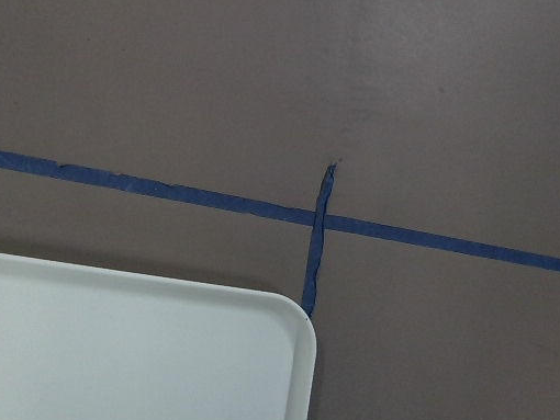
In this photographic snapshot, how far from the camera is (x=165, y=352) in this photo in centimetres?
30.5

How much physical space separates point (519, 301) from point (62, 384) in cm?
31.7

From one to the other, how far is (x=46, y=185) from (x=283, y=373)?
184mm

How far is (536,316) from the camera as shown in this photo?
384 mm

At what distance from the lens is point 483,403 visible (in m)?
0.37

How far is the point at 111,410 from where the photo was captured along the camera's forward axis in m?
0.29

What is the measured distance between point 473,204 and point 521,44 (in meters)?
0.13

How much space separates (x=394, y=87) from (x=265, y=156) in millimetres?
109

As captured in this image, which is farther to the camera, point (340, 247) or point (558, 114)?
point (558, 114)

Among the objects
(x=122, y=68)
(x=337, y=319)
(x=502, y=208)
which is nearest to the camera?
(x=122, y=68)

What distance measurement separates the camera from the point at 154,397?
0.30 meters

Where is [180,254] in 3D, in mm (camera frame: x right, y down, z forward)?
(-61, 28, 314)

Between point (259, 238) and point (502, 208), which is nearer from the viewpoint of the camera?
point (259, 238)

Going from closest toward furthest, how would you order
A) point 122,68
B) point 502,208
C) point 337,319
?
point 122,68, point 337,319, point 502,208

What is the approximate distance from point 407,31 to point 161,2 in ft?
0.57

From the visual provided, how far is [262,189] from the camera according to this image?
332mm

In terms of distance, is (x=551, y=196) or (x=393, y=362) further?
(x=551, y=196)

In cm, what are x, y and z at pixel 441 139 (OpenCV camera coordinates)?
(11.7, -5.1, 37.2)

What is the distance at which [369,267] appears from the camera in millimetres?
349

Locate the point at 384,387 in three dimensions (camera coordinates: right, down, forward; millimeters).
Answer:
(71, 120, 346)

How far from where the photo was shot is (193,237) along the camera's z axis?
31.7 centimetres

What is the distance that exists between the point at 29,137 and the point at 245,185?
131 millimetres

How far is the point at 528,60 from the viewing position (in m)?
0.40
